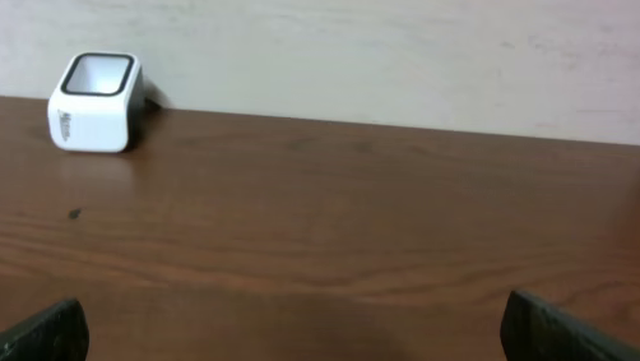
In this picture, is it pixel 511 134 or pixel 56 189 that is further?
pixel 511 134

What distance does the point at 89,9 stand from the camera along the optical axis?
523mm

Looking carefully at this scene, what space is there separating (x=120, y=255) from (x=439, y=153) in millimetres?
410

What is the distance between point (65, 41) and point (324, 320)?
0.520 metres

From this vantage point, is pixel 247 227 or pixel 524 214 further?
pixel 524 214

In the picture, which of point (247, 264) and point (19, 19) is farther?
point (19, 19)

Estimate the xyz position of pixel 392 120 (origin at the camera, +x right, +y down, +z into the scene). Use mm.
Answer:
(105, -88, 622)

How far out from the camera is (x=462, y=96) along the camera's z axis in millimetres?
606

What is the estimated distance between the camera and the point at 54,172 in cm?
42.4

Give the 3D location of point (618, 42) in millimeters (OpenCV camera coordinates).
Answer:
(394, -182, 577)

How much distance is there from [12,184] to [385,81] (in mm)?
472

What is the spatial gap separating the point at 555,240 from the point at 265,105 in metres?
0.396

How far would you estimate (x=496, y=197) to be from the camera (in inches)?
18.98

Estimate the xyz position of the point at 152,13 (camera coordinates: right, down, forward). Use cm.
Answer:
(-22.2, -22.1, 53.0)

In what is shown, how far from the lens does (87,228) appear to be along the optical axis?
13.97 inches

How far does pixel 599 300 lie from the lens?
1.170 feet

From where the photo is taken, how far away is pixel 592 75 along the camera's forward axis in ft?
1.964

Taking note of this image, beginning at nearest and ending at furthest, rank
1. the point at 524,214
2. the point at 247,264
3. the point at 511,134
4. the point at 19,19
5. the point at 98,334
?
the point at 98,334, the point at 247,264, the point at 524,214, the point at 19,19, the point at 511,134

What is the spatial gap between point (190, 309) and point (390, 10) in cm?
44.0

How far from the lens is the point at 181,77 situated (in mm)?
576

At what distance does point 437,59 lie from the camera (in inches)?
22.75

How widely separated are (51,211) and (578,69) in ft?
2.201

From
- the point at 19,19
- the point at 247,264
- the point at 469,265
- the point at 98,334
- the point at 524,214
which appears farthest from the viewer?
the point at 19,19
